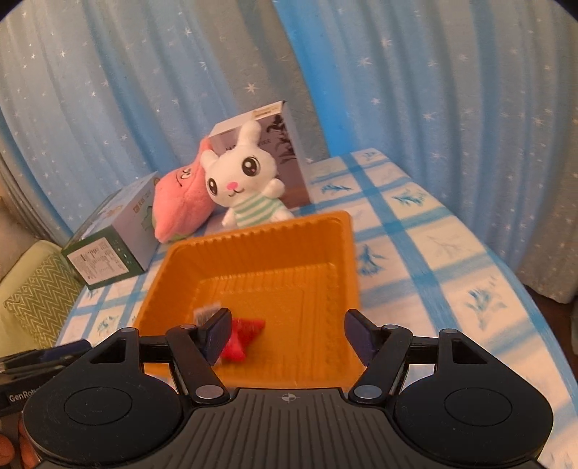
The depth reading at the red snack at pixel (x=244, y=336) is 29.2 cm.
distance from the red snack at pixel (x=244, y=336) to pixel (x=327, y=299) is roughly 10.6 cm
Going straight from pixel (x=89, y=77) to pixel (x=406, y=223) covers 92.4 cm.
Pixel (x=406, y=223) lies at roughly 37.1 cm from the camera.
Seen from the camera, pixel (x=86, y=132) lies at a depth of 66.2 cm.
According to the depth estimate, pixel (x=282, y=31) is 44.4 cm from the camera.
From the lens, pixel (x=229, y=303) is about 36.0 cm away.
